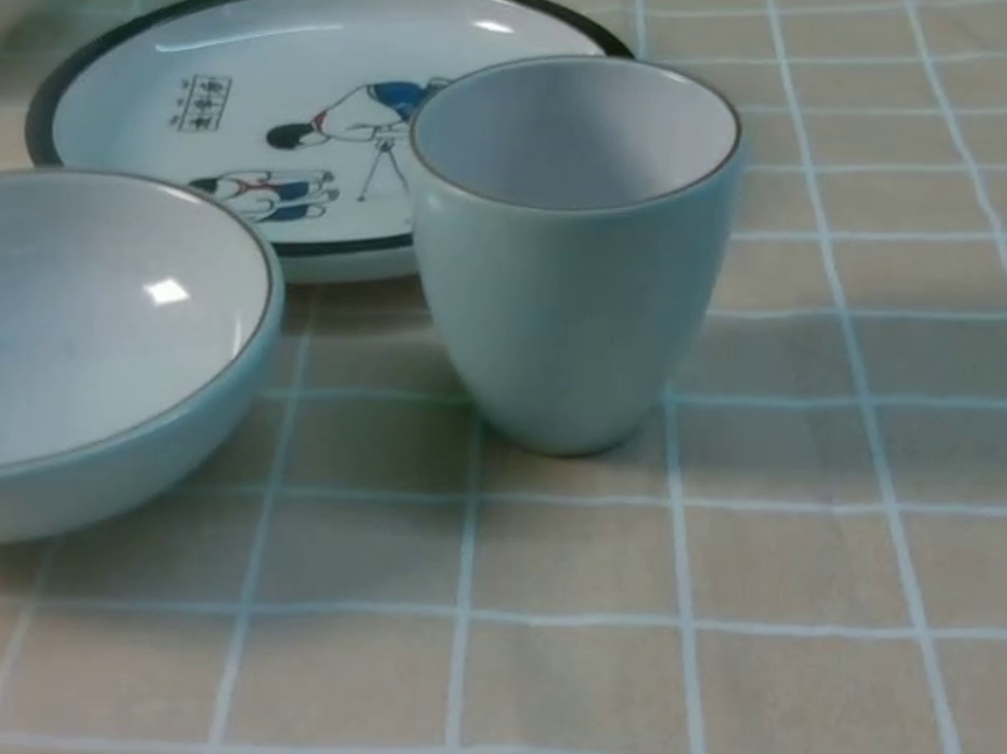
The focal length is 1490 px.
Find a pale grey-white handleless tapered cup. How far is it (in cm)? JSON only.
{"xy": [583, 152], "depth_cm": 36.4}
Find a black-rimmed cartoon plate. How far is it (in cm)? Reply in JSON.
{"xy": [245, 98], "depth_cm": 50.6}
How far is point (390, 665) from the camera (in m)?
0.32
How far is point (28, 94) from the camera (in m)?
0.53
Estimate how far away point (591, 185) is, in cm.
36.7
